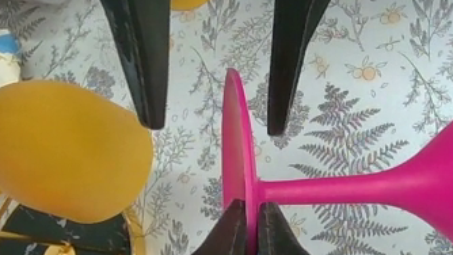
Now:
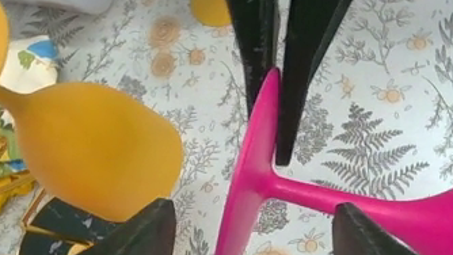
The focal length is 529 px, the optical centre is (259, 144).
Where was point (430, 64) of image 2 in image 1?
[405, 38]
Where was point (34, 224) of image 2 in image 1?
[5, 229]
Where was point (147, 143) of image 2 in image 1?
[112, 140]
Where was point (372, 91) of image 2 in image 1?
[347, 70]
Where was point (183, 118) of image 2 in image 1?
hidden
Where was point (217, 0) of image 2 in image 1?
out of view
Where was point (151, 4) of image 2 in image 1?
out of view
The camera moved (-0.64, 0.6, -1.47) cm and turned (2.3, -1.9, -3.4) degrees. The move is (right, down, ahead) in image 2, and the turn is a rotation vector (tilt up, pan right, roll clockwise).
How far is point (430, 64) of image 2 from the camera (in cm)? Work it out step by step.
Match in image 1: (405, 38)
Lens distortion: small
Without the rotation = (405, 38) rotated by (-2.3, 1.9, 3.4) degrees = (428, 68)
Shift in y = 68 − 64 = 4 px, too small to triangulate
Depth by eye ≈ 48.1 cm
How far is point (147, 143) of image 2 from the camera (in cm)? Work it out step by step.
Match in image 1: (112, 140)
Lens distortion: small
Without the rotation = (112, 140) rotated by (-2.3, 1.9, 3.4) degrees = (131, 153)
Shift in x = 131 − 147 = -16 px
Pixels from centre = 131 − 259 = -128 px
Depth = (focal length × move right − pixels from centre × move ahead) / shift = (529 × (-0.64) − (-128) × (-1.47)) / (-16) = (-338.56 − 188.16) / (-16) = -526.72 / (-16) = 32.9 cm
